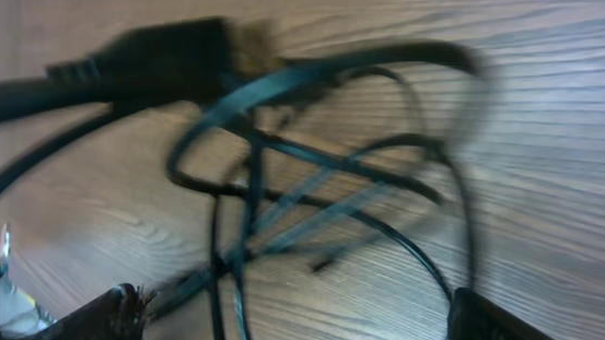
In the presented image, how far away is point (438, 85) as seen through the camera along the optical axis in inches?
11.76

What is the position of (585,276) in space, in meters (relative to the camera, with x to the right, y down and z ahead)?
(0.201, 0.075, 0.249)

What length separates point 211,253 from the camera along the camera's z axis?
0.445m

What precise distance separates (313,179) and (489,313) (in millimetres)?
289

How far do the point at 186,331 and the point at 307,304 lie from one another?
207 millimetres

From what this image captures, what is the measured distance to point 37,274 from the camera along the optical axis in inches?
28.07

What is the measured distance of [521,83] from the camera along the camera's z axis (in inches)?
10.51

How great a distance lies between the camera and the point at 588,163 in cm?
24.7

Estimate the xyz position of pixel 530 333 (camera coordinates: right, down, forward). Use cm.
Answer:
(4.4, 3.2, 6.8)

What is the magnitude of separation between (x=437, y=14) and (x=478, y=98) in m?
0.080

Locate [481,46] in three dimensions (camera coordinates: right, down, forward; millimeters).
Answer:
(142, -98, 281)

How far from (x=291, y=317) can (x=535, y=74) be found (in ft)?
1.048

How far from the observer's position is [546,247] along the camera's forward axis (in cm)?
26.0

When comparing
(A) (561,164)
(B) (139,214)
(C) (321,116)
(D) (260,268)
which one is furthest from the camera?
(B) (139,214)

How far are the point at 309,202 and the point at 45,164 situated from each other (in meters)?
0.599

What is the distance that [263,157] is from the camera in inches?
15.68

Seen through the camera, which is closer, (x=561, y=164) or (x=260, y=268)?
(x=561, y=164)

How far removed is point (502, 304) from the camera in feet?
0.906

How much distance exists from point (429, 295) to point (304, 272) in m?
0.126

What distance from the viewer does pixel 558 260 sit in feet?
0.843

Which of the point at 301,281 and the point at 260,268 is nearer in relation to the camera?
the point at 301,281

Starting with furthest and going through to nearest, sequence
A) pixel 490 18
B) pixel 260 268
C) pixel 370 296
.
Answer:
1. pixel 260 268
2. pixel 370 296
3. pixel 490 18
